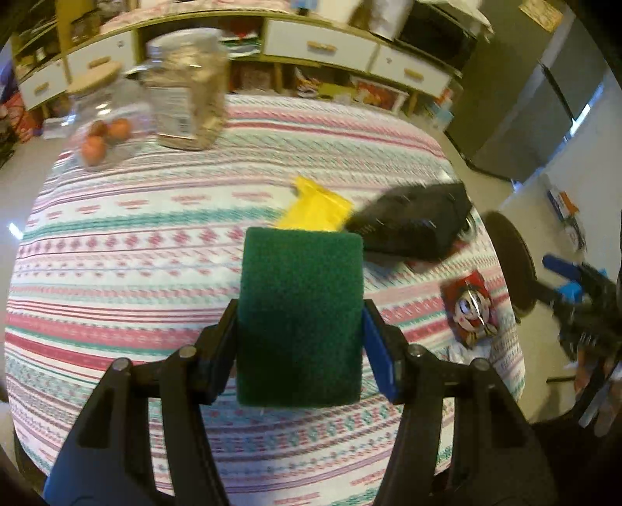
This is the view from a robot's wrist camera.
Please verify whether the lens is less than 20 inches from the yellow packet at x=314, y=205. yes
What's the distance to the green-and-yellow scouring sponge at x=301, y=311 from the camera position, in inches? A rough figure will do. 4 inches
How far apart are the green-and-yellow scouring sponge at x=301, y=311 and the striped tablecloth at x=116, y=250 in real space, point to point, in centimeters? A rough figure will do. 21 centimeters
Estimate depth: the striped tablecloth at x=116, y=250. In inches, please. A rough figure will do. 8 inches
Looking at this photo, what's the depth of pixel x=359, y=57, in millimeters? 790 millimeters
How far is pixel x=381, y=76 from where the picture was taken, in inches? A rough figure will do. 35 inches
